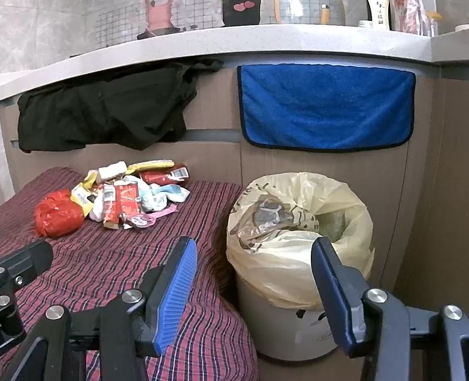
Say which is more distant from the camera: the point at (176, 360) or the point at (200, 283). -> the point at (200, 283)
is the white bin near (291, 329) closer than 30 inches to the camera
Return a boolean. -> true
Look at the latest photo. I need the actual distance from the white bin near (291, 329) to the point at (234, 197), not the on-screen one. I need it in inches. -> about 11.3 inches
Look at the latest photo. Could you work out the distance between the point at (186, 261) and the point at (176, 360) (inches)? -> about 9.0 inches
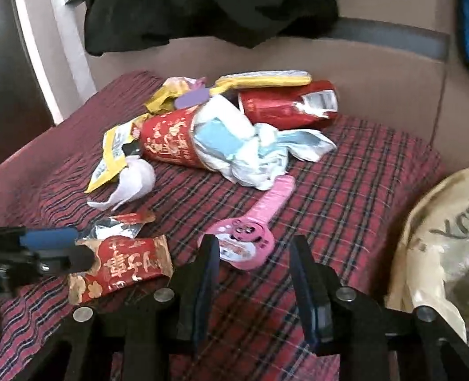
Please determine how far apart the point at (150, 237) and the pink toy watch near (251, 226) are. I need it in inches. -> about 3.5 inches
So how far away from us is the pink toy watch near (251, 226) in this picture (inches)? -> about 7.6 inches
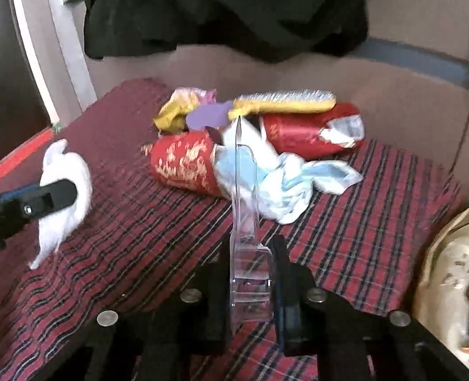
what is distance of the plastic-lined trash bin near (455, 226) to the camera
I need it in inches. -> about 7.6 inches
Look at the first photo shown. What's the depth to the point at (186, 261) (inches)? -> about 4.3 inches
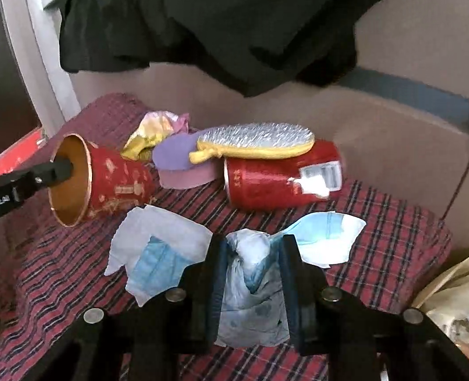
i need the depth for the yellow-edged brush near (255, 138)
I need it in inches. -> about 8.9 inches
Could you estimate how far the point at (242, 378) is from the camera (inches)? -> about 6.1 inches
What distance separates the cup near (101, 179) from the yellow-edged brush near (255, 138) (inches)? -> about 5.0 inches
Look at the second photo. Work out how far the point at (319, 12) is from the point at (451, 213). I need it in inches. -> about 9.0 inches
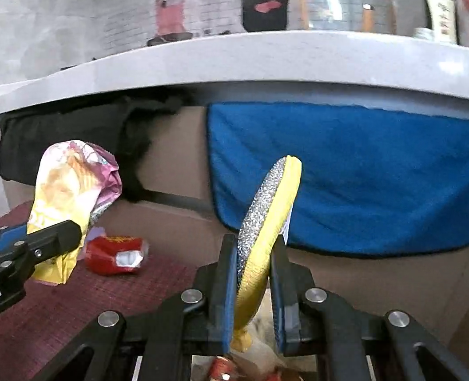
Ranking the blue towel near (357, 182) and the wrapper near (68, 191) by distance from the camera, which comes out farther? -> the blue towel
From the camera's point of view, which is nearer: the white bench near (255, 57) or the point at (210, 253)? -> the white bench near (255, 57)
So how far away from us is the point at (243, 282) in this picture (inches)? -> about 4.2 inches
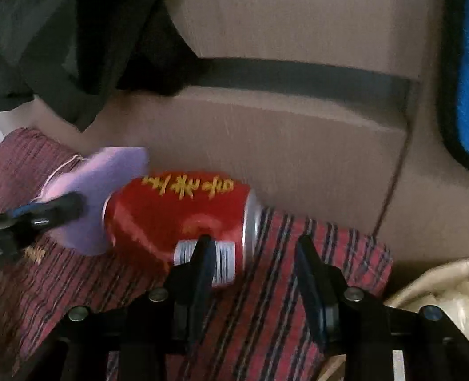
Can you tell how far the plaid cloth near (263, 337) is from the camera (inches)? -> about 6.1 inches
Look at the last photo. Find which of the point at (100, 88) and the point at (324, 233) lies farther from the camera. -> the point at (324, 233)
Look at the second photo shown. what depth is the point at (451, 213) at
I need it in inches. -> about 6.5 inches
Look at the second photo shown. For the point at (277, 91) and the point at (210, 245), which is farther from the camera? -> the point at (277, 91)
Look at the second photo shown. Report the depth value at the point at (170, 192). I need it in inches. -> about 10.2 inches
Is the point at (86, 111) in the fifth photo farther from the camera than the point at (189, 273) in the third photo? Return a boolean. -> true
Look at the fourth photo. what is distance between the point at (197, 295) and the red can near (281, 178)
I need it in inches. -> about 6.1 inches
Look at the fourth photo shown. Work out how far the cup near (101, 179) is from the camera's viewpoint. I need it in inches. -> about 6.8 inches
